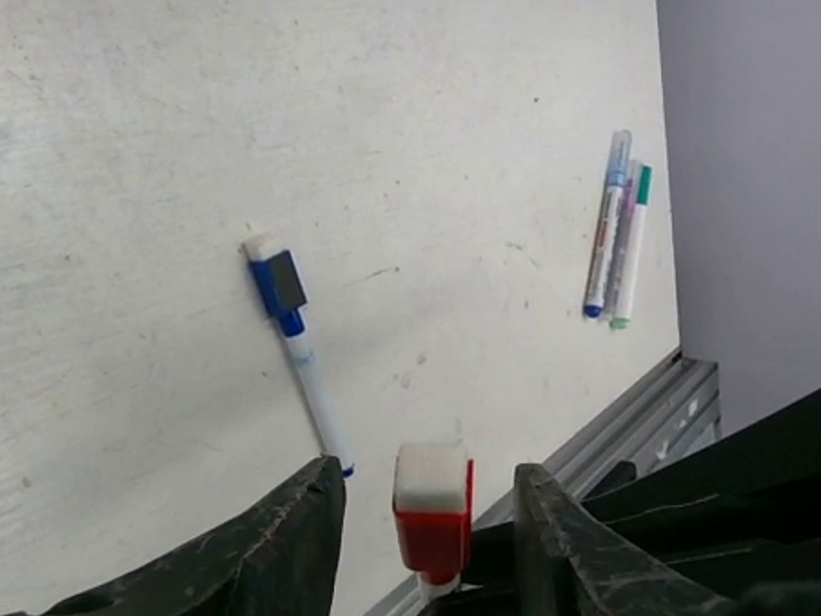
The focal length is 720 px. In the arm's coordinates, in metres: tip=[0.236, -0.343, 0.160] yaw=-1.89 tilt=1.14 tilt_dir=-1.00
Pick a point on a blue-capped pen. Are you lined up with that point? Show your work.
Blue-capped pen: pixel (291, 329)
Going straight down, the gripper lands at: (84, 420)
Gap right in the picture ≈ 0.081 m
Gap up in the picture ≈ 0.030 m
Picture right, in the arm's axes = (cos(yaw), sin(yaw)) = (cos(-1.89), sin(-1.89)) = (-0.314, -0.949)
Picture up, in the arm's axes = (-sin(yaw), cos(yaw)) = (0.949, -0.314)
Move = gap right × picture right + gap up × picture up = 0.081 × (-0.314, -0.949) + 0.030 × (0.949, -0.314) = (0.003, -0.086) m
Goal = tip + move = (0.236, -0.343) + (0.003, -0.086) = (0.239, -0.429) m
Length of the move = √(0.003² + (-0.086)²) = 0.086 m
Lined up (within 0.02 m)? 0.086 ≥ 0.02, so no
